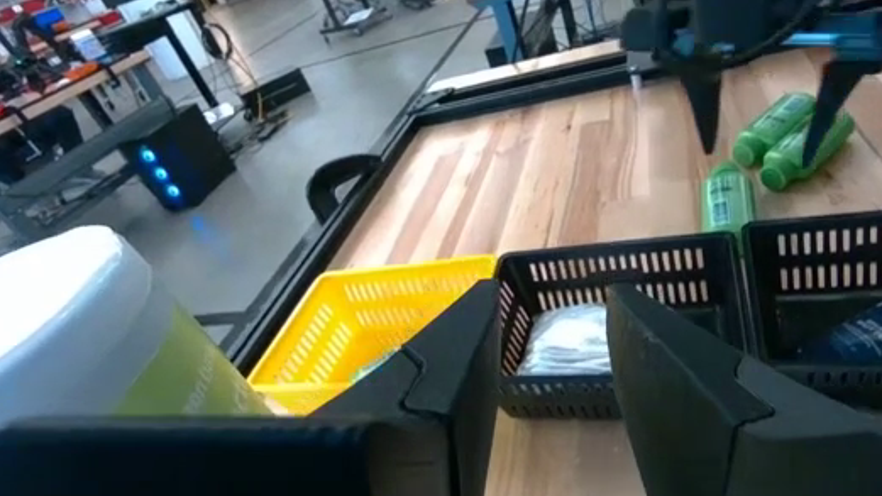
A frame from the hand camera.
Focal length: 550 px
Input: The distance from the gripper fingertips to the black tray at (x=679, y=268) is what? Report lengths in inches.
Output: about 10.6 inches
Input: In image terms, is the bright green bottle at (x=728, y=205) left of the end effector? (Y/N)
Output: N
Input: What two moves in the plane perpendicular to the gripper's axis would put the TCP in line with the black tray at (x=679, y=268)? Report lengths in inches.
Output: right by 4.0 inches; down by 3.8 inches
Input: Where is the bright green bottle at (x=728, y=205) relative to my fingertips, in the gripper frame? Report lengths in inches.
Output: right by 5.9 inches; down by 2.7 inches; forward by 11.1 inches
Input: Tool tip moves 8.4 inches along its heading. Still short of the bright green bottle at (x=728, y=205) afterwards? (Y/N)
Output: Y
